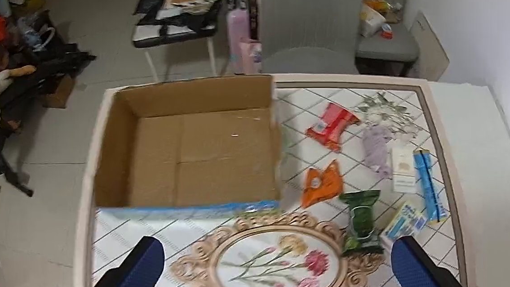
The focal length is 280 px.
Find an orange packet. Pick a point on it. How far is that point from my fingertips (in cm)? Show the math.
Where the fingertips would meet: pixel (277, 230), depth ≈ 13.1 cm
Orange packet: pixel (322, 184), depth ≈ 55.3 cm
Ahead = object depth − fingertip depth = 55.3 − 13.1 = 42.2 cm
Right of the fingertips ≈ 9.1 cm
Down from the fingertips ≈ 1.8 cm
Distance = √(ahead² + right² + down²) = √(42.2² + 9.1² + 1.8²) = 43.2 cm
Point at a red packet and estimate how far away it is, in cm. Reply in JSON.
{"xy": [331, 125], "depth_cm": 60.5}
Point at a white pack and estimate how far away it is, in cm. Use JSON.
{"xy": [403, 166], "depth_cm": 58.3}
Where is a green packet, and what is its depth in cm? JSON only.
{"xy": [361, 222], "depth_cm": 52.2}
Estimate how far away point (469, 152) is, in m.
0.616
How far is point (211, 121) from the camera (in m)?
0.601
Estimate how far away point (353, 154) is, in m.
0.590
